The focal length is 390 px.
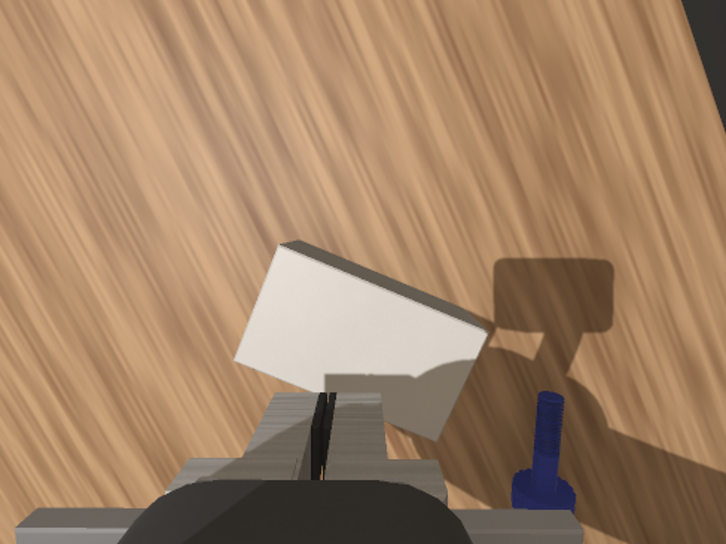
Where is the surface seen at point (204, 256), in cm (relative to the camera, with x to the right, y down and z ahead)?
(-7.9, -0.8, 19.7)

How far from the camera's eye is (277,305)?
15.4cm

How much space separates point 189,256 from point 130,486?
13.1cm

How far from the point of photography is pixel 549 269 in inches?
7.64

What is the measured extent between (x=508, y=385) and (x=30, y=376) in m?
0.248

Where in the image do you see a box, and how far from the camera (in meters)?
(360, 336), 0.154 meters

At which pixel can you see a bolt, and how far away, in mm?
[545, 462], 186 mm

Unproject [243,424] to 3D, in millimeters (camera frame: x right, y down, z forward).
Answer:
(-63, 80, 208)

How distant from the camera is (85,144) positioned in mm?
192

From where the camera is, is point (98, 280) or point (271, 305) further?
point (98, 280)

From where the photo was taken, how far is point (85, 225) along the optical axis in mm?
197

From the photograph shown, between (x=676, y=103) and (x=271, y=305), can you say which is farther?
(x=676, y=103)

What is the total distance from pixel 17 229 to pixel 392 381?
199 millimetres

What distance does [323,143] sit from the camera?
189 mm

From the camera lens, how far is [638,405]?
7.94 inches

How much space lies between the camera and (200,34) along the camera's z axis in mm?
184

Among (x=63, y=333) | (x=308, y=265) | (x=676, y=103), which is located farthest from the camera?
(x=63, y=333)

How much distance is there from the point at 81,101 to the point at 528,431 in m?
0.276

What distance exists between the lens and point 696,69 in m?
0.181
